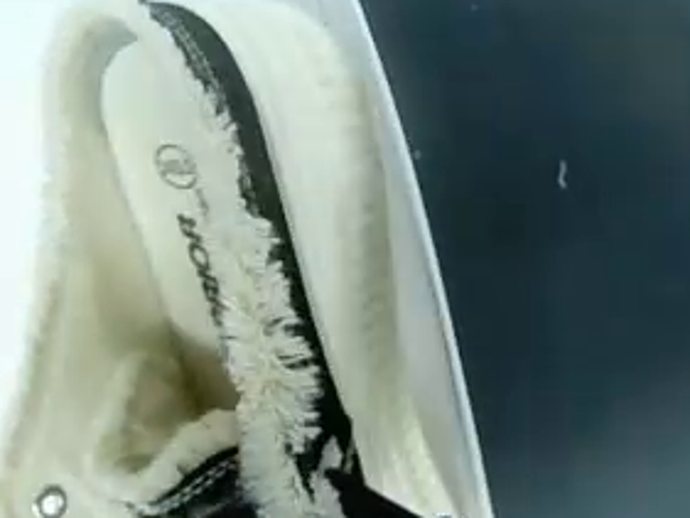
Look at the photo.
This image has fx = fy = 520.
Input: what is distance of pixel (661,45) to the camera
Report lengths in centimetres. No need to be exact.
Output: 26 cm
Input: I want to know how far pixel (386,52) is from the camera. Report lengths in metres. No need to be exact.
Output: 0.26 m
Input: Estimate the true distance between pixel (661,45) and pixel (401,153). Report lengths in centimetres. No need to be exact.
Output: 18 cm
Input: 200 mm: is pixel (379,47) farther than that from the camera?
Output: Yes
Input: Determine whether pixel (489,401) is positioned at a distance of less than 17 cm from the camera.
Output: No
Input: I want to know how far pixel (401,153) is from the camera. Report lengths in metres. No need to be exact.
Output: 0.25 m
